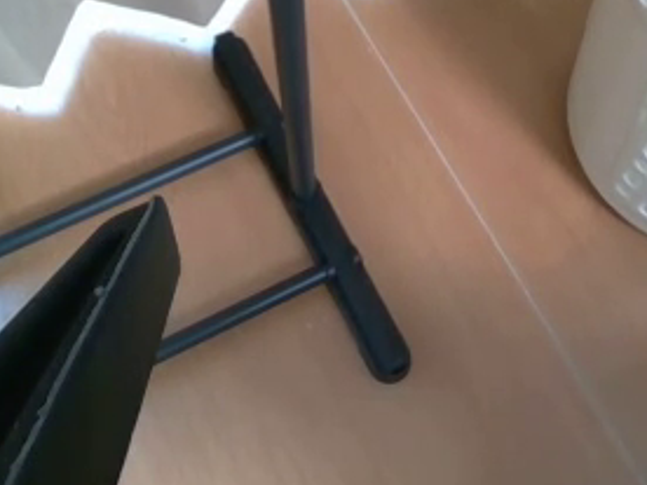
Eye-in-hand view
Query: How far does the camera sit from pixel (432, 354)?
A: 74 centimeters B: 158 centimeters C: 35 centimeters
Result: A
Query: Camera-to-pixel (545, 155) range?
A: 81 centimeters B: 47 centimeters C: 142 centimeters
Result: A
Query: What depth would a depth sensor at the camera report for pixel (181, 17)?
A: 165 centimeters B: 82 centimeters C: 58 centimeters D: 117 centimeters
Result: B
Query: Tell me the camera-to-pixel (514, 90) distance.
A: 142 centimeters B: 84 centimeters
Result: B
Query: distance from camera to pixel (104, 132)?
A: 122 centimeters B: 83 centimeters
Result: B
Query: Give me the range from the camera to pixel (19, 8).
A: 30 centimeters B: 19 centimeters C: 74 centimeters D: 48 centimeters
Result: C
